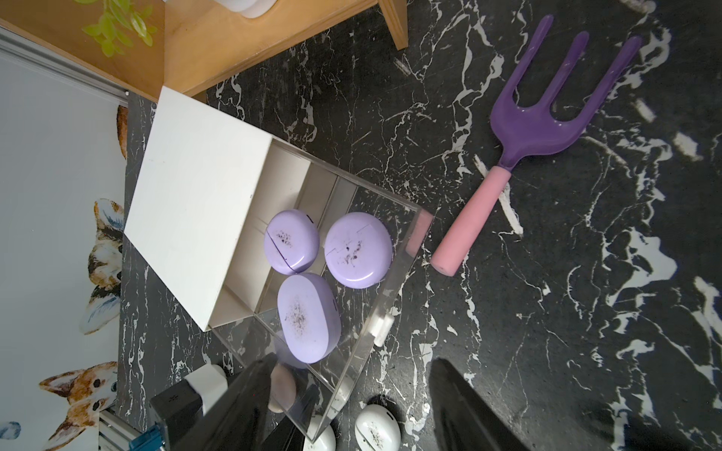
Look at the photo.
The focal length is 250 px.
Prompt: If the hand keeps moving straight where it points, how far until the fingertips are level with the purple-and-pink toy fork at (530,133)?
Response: 16.9 cm

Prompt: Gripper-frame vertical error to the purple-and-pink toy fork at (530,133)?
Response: 5.8 cm up

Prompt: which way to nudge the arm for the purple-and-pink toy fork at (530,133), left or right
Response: right

